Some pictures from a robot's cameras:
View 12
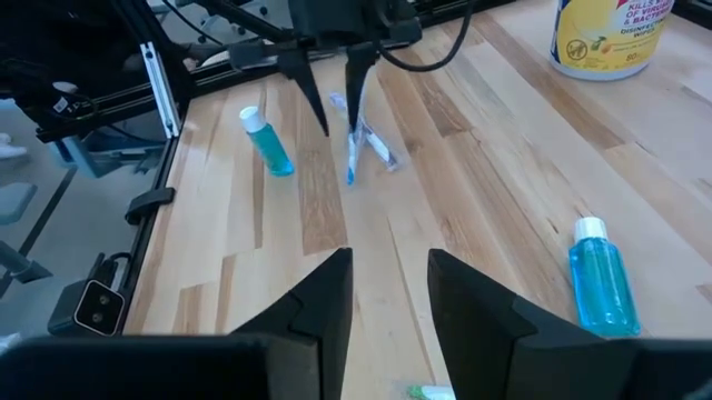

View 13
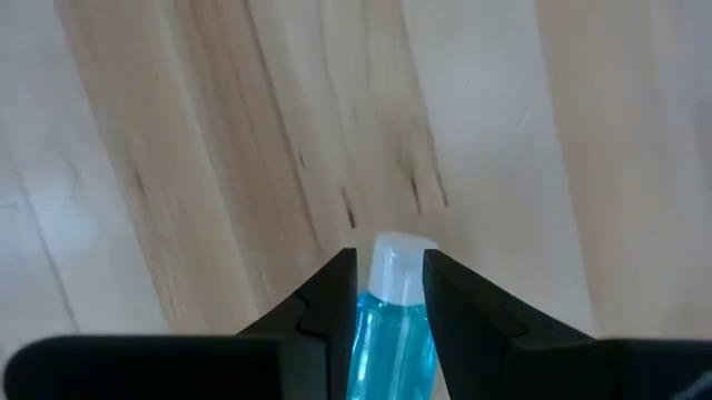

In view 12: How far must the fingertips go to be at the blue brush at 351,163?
The blue brush at 351,163 is 31.2 centimetres away.
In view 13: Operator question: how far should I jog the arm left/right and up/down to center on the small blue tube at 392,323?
Shift 0.3 centimetres right and 3.6 centimetres down.
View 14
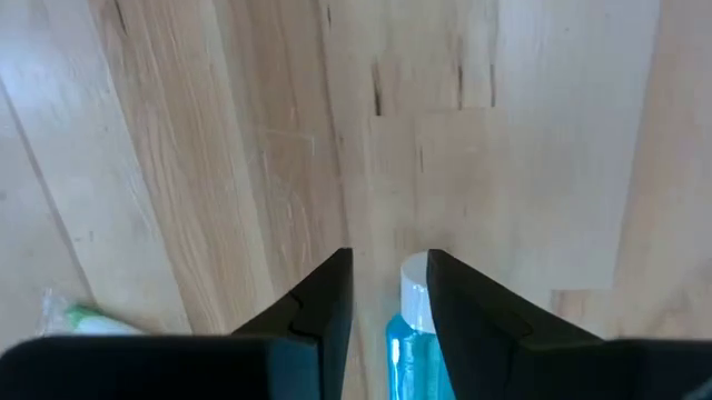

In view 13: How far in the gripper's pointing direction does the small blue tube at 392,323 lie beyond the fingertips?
The small blue tube at 392,323 is 1.8 centimetres ahead.
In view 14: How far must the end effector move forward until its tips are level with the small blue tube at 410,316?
I'd say 1.6 centimetres.
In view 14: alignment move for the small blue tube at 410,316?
The offset is 1.0 centimetres right and 3.2 centimetres down.
